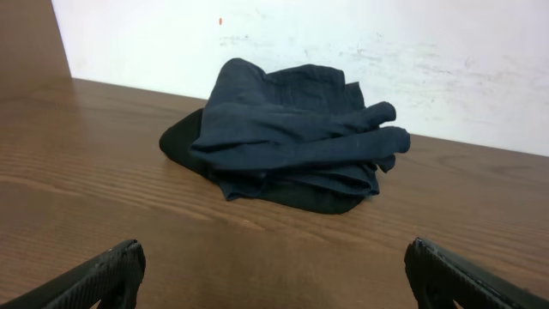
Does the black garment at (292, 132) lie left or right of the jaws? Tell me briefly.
Right, no doubt.

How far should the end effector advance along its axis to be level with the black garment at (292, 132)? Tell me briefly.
Roughly 0.226 metres ahead of the tips.

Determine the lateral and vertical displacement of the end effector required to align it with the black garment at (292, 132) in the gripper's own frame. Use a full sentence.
It's 0.019 metres to the right and 0.045 metres down in the gripper's frame.

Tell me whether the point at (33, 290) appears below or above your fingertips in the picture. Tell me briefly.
In the picture, the point at (33, 290) is below the fingertips.

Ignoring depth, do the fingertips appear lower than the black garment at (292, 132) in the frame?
Yes.

